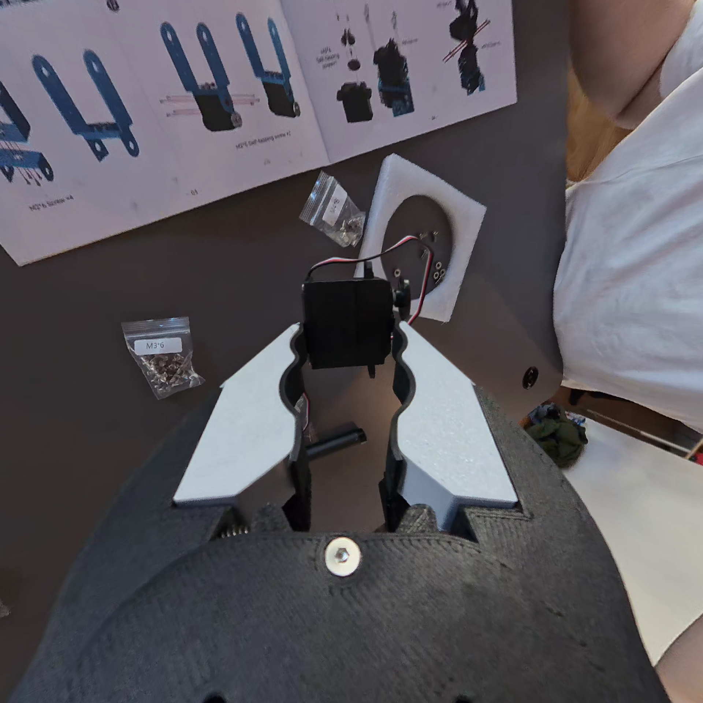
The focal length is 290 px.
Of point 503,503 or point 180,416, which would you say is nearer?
point 503,503

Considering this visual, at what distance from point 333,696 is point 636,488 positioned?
3024 mm

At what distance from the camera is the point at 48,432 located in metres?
0.196

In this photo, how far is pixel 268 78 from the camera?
0.186 meters

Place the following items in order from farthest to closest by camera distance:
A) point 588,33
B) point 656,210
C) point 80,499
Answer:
point 588,33 → point 656,210 → point 80,499

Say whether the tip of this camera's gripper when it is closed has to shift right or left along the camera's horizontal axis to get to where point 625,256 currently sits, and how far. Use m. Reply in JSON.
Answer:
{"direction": "right", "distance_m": 0.296}

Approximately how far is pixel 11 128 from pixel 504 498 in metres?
0.270

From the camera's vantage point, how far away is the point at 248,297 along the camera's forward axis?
8.99 inches

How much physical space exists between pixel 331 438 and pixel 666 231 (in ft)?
1.275

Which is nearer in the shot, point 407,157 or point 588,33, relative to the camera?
point 407,157

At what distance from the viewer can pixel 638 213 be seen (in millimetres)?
305

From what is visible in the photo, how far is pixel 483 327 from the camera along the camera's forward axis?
356 mm

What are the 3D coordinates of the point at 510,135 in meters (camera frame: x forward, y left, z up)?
(0.295, -0.160, 0.216)

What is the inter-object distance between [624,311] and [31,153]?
51.4 cm

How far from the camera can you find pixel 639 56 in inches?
12.70

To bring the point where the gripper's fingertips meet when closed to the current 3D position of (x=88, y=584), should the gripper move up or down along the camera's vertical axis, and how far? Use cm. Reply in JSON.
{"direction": "down", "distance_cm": 5.4}

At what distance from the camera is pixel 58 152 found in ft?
0.530

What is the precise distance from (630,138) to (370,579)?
465mm

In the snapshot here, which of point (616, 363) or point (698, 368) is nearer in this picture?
point (698, 368)

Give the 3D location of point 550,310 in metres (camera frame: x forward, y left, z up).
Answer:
(0.408, -0.275, 0.057)

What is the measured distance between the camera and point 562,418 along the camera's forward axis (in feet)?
8.497

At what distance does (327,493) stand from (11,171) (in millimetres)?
336

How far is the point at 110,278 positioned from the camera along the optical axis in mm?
189

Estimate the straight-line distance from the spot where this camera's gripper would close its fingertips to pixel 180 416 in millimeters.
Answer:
168

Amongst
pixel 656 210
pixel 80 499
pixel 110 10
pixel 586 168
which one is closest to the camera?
pixel 110 10

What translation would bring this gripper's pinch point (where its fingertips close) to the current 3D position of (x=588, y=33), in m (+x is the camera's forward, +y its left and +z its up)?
(0.159, -0.251, 0.322)

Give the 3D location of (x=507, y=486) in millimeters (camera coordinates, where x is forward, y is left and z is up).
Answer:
(65, -34, -30)
